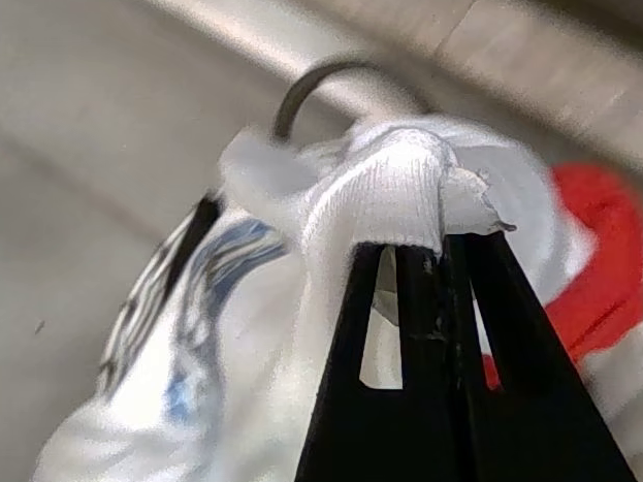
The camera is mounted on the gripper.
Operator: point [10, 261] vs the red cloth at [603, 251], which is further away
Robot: Point [10, 261].
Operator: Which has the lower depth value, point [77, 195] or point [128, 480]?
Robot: Point [128, 480].
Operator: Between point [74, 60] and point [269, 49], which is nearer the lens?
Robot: Point [269, 49].
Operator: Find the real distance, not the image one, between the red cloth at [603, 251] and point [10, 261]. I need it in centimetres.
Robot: 70.7 centimetres.
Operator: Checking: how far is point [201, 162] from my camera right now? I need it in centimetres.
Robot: 85.5 centimetres.
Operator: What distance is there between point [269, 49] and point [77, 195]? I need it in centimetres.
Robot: 30.3 centimetres.
